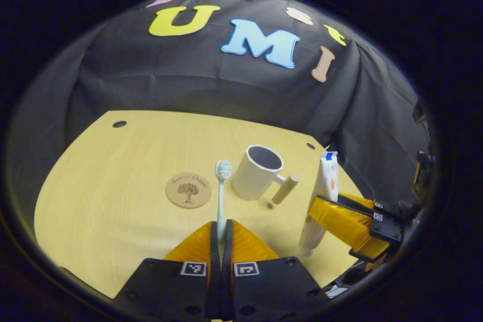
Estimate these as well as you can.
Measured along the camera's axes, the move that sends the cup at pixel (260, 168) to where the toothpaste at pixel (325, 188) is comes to 5.1 cm right, 2.3 cm down and 12.0 cm back.
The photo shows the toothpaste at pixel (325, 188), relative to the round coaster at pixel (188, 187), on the right.
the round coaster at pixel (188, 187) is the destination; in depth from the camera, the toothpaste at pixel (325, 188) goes farther
